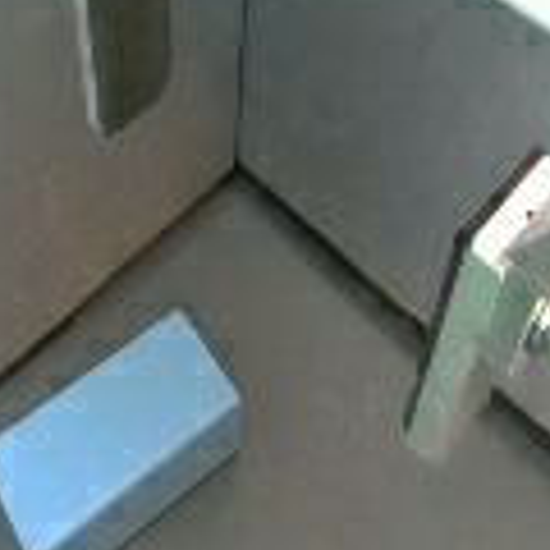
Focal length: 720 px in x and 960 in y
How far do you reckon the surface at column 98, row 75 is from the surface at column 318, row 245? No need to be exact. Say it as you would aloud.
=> twenty-five centimetres
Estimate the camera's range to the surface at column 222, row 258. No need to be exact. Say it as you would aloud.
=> thirty-nine centimetres
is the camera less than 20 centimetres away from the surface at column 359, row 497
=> no
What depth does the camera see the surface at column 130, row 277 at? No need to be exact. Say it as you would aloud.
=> thirty-eight centimetres
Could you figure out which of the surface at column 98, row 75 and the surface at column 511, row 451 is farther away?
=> the surface at column 511, row 451
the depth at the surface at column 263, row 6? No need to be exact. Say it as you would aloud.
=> forty-one centimetres
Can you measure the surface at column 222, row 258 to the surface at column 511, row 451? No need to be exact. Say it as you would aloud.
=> sixteen centimetres
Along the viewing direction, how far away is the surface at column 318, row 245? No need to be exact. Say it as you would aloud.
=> forty centimetres
